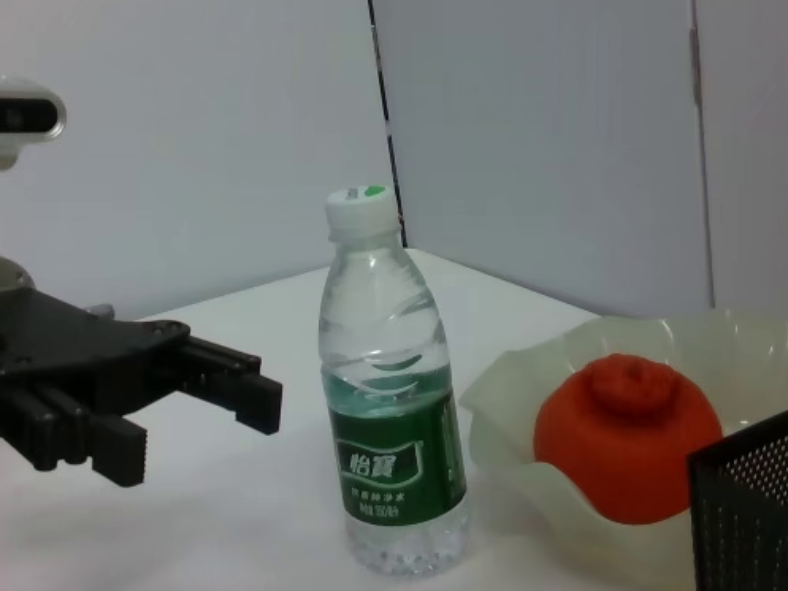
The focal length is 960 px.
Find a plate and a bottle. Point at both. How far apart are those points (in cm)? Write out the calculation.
Plate: pixel (752, 352), depth ≈ 52.7 cm
Bottle: pixel (389, 415), depth ≈ 42.4 cm
Offset across the image ≈ 20.2 cm
Depth offset = 52.7 - 42.4 = 10.3 cm
Distance = sqrt(offset across the image^2 + depth offset^2) = sqrt(20.2^2 + 10.3^2) = 22.7 cm
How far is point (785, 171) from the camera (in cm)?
55.0
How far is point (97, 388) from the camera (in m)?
0.376
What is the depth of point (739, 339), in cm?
53.3
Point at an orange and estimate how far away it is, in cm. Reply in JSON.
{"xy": [625, 433], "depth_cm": 45.2}
